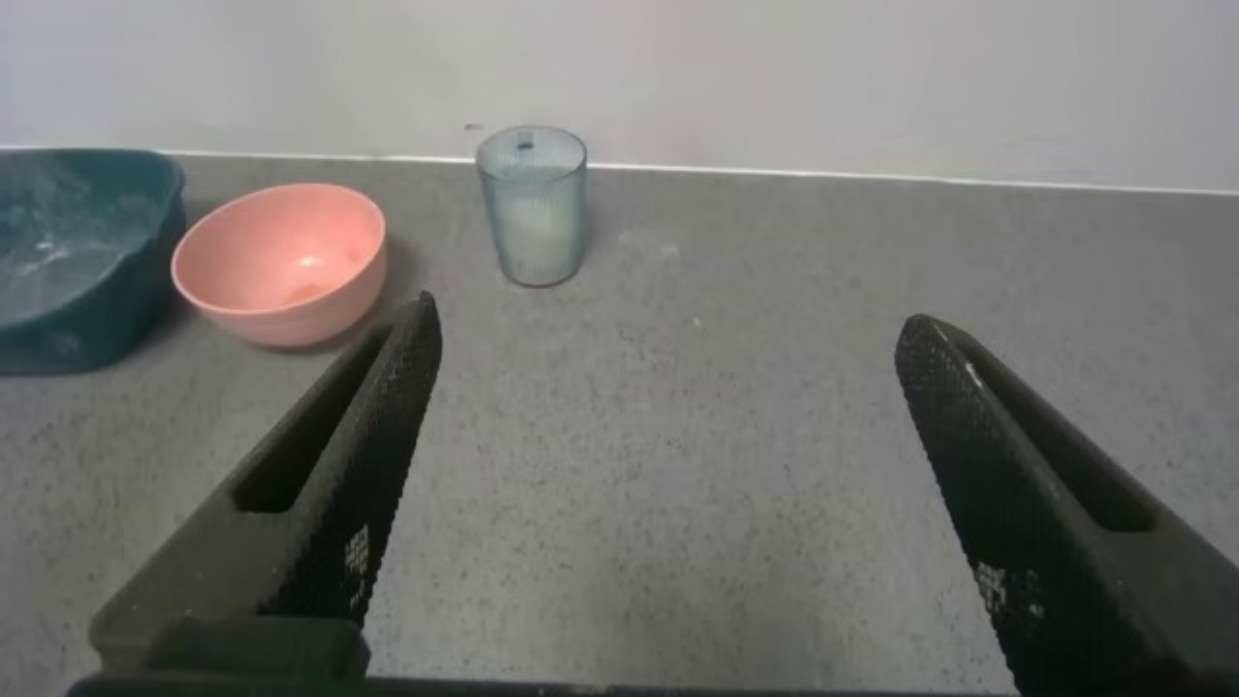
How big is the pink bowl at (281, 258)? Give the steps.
Actual size: about 14.5 cm
Edges: (173, 265), (384, 265)
Size in pixels = 384 - 173 = 211 px
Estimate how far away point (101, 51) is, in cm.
59.5
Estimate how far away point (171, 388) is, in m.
0.46
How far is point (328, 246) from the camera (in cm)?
52.1
